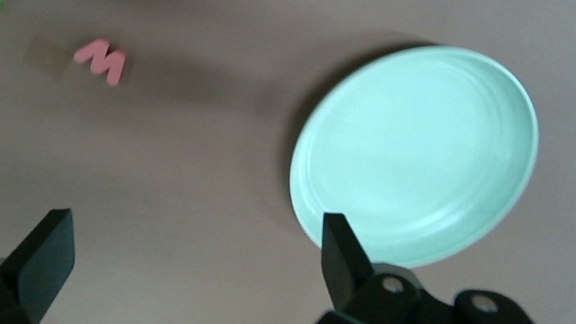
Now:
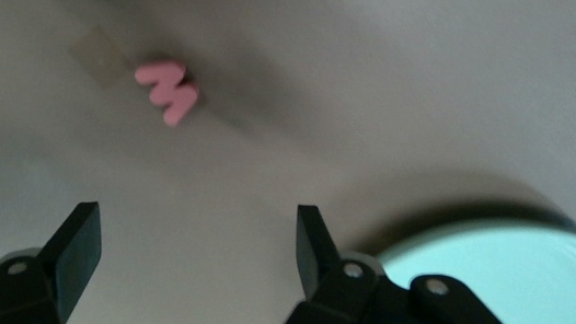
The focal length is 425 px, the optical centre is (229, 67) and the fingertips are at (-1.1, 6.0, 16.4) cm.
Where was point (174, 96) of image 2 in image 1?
[108, 62]
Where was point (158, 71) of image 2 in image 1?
[89, 49]
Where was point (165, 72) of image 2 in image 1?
[95, 48]
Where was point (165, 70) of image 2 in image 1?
[94, 46]
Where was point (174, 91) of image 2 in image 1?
[106, 58]
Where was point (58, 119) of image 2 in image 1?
[36, 115]
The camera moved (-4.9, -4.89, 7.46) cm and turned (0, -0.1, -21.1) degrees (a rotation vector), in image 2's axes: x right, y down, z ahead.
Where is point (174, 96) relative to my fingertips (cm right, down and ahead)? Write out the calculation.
Match in image 1: (108, 62)
Lens distortion: small
Corrected for the turn = (108, 62) rotated by (0, 0.1, 21.1) degrees = (119, 19)
Parallax in y = 19 − 96 = -77 px
Pixels from centre = 19 − 67 = -48 px
Depth = (focal length × move down − pixels from centre × move ahead) / parallax = (425 × (-4.89) − (-48) × 7.46) / (-77) = (-2078.25 − (-358.08)) / (-77) = -1720.17 / (-77) = 22.3 cm
Right of the camera = (x − centre x) × depth / focal length = (174 − 229) × 22.3 / 425 = -2.9 cm
Down from the camera = (y − centre y) × depth / focal length = (96 − 67) × 22.3 / 425 = 1.5 cm
Offset = (right, down, depth) − fingertips = (-2.9, 1.5, 22.3) − (-1.1, 6.0, 16.4) = (-1.8, -4.5, 5.9) cm
Between the fingers? no
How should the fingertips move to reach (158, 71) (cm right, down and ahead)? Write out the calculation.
Match in image 1: (89, 49)
Lens distortion: small
Corrected for the turn = (89, 49) rotated by (0, 0.1, 21.1) degrees = (106, 0)
Parallax in y = 0 − 71 = -71 px
Pixels from centre = 0 − 67 = -67 px
Depth = (focal length × move down − pixels from centre × move ahead) / parallax = (425 × (-4.89) − (-67) × 7.46) / (-71) = (-2078.25 − (-499.82)) / (-71) = -1578.43 / (-71) = 22.2 cm
Right of the camera = (x − centre x) × depth / focal length = (158 − 229) × 22.2 / 425 = -3.7 cm
Down from the camera = (y − centre y) × depth / focal length = (71 − 67) × 22.2 / 425 = 0.2 cm
Offset = (right, down, depth) − fingertips = (-3.7, 0.2, 22.2) − (-1.1, 6.0, 16.4) = (-2.6, -5.8, 5.8) cm
Between the fingers? no
